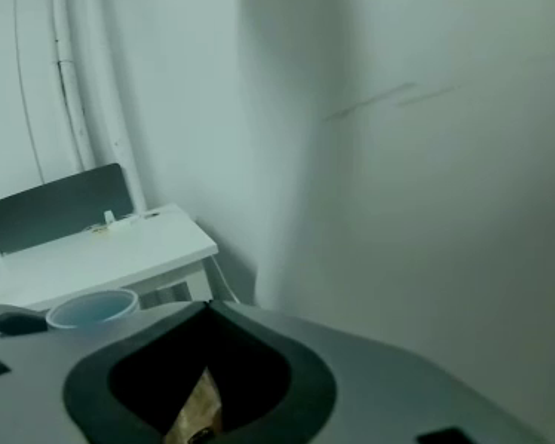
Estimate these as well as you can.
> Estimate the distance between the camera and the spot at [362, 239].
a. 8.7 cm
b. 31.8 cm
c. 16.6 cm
b
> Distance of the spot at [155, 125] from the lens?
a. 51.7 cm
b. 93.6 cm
b
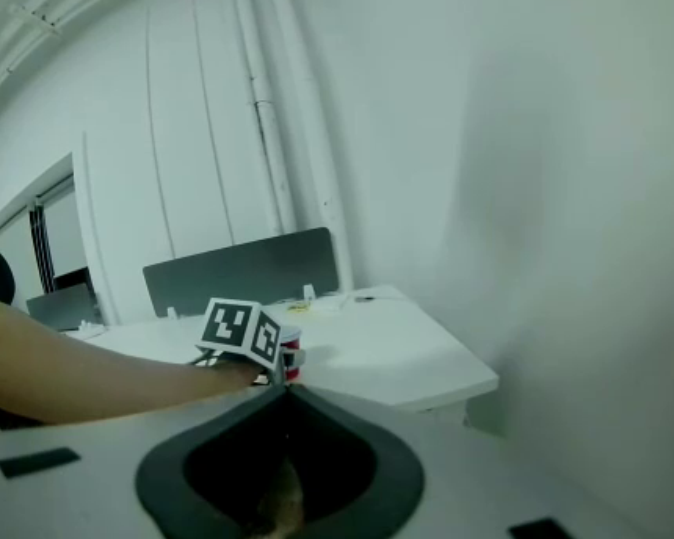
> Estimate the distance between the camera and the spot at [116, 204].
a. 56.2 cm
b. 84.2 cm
b
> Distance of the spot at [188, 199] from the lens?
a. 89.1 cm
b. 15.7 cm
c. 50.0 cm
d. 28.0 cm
a
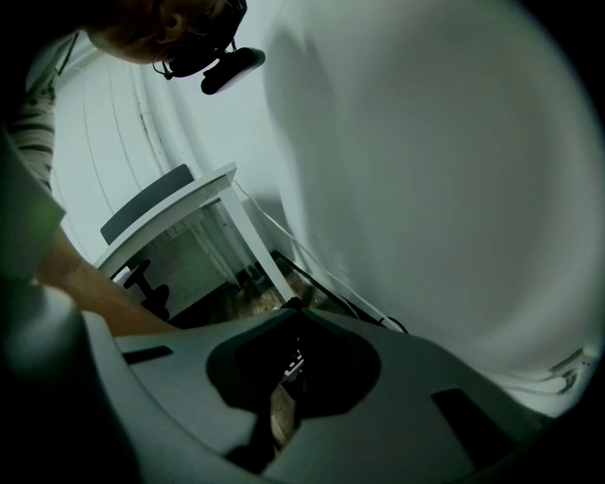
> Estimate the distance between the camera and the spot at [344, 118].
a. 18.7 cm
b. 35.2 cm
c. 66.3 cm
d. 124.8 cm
a
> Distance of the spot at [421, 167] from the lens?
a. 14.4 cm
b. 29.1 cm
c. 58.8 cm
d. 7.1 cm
a
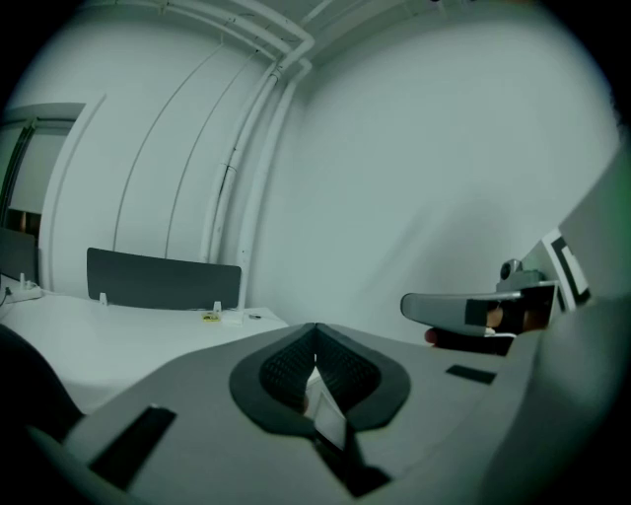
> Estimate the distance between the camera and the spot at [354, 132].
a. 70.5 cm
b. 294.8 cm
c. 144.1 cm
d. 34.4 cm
a
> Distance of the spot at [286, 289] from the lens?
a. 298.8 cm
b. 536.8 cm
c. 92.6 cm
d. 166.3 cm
c
